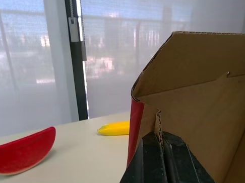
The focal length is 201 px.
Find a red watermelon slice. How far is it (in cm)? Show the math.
Position in the image: (17, 152)
Opposite edges: (15, 140), (25, 170)
Size in pixels = sqrt((25 - 15)**2 + (170 - 140)**2) = 32 px
Actual size ~ 6.3 cm
Distance = focal length * actual size / size in pixels = 201 * 6.3 / 32 = 39.6 cm
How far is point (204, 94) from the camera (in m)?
0.149
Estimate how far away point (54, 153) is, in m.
0.460
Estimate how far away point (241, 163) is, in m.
0.263
